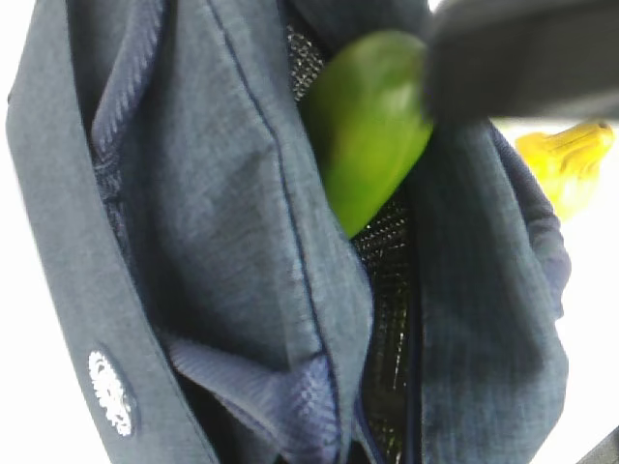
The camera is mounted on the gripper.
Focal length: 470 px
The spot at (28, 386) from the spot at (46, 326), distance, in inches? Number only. 1.3
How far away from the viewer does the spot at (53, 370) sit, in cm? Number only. 27.1
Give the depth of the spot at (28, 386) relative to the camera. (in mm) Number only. 266
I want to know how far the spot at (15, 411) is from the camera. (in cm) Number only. 26.4
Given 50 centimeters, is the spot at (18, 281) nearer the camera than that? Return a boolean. true
